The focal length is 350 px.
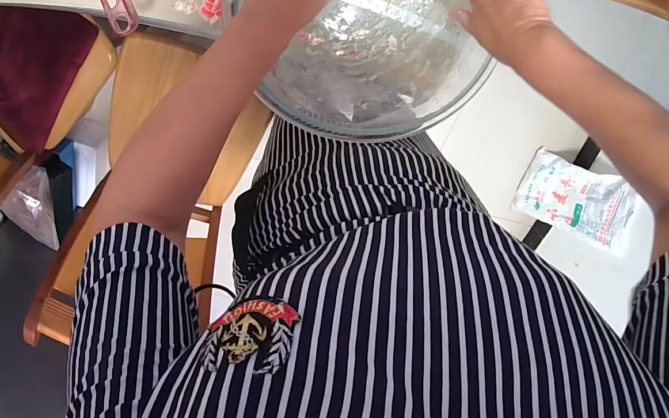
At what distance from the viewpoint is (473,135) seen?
161.7 cm

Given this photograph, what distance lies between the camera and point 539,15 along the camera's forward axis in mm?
249

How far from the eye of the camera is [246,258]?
357 mm

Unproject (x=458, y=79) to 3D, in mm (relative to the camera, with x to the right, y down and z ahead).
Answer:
(150, -160, 393)

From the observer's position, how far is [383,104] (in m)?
0.42

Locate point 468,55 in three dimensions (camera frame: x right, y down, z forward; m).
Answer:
(0.163, -0.191, 0.384)

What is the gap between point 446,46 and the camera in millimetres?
404

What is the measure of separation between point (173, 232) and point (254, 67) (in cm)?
15.3

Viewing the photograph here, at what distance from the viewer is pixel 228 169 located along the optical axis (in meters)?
0.84

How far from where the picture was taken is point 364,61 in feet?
1.43

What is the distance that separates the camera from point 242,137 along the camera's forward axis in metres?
0.80

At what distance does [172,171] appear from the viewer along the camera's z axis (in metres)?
0.25

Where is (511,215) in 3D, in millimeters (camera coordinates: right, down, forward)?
(876, 37, 1605)
